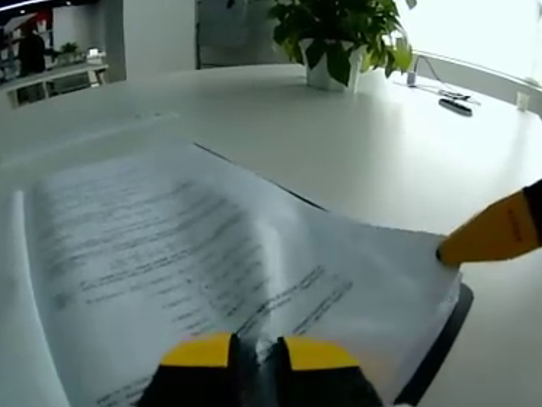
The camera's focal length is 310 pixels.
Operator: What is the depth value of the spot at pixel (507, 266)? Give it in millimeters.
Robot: 171 millimeters
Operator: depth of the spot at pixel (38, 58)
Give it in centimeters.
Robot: 289.4 centimeters
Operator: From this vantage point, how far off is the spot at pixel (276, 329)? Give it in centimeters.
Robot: 12.5 centimeters
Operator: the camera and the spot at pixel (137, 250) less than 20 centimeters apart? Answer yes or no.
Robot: yes
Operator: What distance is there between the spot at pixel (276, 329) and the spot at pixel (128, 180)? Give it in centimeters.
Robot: 18.2 centimeters
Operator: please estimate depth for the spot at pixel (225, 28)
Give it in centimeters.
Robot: 285.1 centimeters
